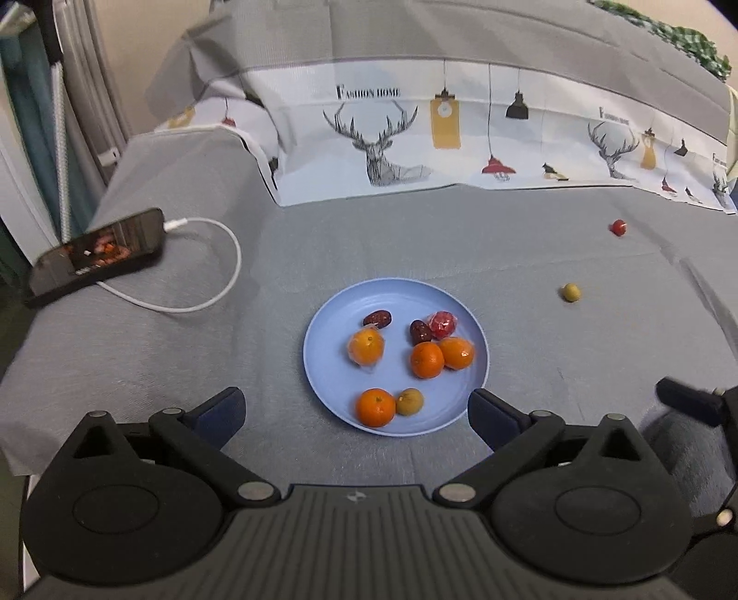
In this picture, how far from the camera is the blue plate at <318, 365>?
[1] 8 inches [2] 14 inches
2
Please determine how far apart pixel <241, 107> and the blue plate at <318, 365> are.
[1] 3 inches [2] 18 inches [3] 10 inches [4] 6 inches
2
what is distance of pixel <241, 107> to the camera
[1] 20 inches [2] 72 inches [3] 30 inches [4] 47 inches
1
Camera-to-pixel <575, 97> range?
[1] 21 inches [2] 30 inches
1
